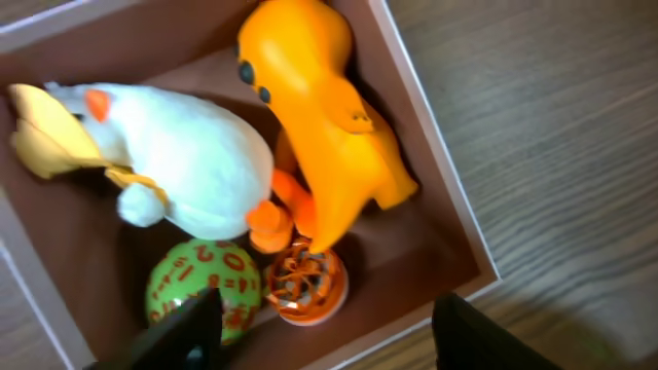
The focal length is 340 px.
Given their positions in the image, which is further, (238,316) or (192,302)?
(238,316)

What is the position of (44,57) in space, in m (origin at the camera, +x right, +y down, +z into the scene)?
(-0.132, -0.060, 0.153)

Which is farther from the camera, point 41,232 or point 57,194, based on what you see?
point 57,194

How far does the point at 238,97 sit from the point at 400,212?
143mm

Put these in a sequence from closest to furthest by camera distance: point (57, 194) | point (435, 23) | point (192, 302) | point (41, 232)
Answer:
1. point (192, 302)
2. point (41, 232)
3. point (57, 194)
4. point (435, 23)

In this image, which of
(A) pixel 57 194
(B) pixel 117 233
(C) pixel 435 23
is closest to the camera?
(A) pixel 57 194

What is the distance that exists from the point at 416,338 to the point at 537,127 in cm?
19.1

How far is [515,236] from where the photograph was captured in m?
0.263

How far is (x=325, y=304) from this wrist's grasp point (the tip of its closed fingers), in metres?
0.112

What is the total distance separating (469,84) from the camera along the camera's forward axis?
0.254 meters

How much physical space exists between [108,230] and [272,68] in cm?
14.6

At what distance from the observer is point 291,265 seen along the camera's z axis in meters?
0.211

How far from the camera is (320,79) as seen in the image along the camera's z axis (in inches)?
6.99

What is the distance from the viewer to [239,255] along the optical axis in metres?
0.194

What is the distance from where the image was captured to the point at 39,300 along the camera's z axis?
0.140 metres

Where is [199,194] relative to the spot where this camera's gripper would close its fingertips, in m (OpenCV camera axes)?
(-0.063, -0.029, 0.068)

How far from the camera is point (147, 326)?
201 mm

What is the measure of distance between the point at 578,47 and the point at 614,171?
10.5 cm

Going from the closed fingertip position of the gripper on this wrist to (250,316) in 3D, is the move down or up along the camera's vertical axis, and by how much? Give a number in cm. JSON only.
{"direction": "down", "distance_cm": 3.9}

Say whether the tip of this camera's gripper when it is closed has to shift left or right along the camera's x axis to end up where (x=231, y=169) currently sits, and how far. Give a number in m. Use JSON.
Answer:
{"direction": "left", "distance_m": 0.048}

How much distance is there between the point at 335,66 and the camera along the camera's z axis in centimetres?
18.5

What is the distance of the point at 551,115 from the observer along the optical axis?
0.862ft

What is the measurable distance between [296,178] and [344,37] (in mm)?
93

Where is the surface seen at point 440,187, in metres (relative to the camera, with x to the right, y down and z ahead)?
(0.059, 0.001, 0.178)

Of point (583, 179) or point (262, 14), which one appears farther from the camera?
point (583, 179)

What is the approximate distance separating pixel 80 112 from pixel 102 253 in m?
0.080

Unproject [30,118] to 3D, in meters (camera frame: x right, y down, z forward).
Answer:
(-0.143, -0.032, 0.158)
